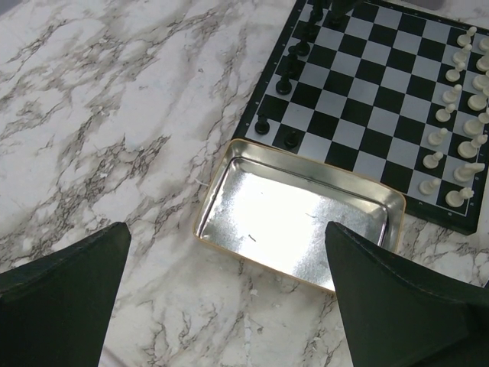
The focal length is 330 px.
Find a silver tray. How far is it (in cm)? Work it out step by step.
Position in the image: (278, 193)
Endpoints: (281, 272), (322, 164)
Size in pixels = √((322 - 281)² + (272 - 164)²) = 116 px
Real size ≈ 12.4 cm
Distance from the camera = focal length · real size / size in pixels = 330 · 12.4 / 116 = 35.3 cm
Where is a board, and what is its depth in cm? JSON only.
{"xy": [359, 107], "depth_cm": 39.8}
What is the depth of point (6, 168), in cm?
40.2
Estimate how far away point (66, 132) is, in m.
0.416
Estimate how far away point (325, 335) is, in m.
0.333
